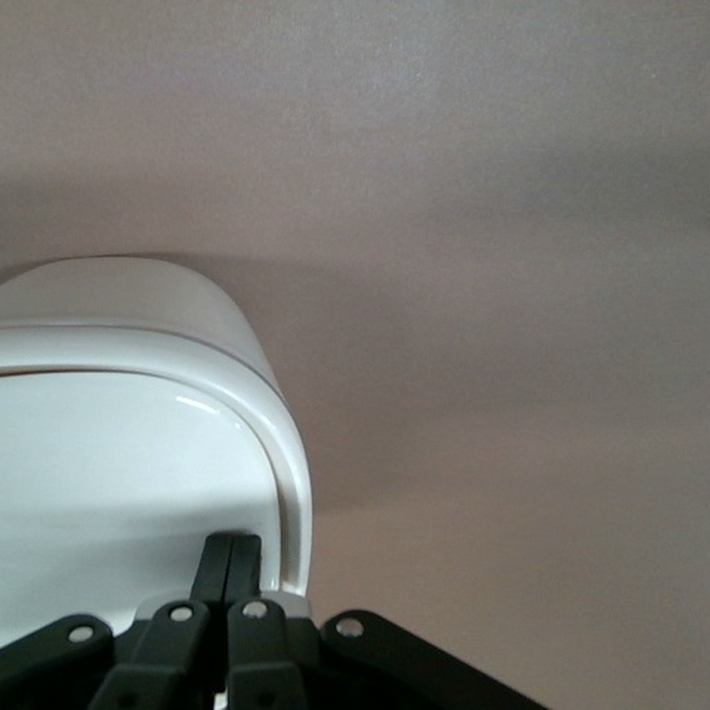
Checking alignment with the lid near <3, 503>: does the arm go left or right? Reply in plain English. Measured against the claw, the lid near <3, 503> lies left.
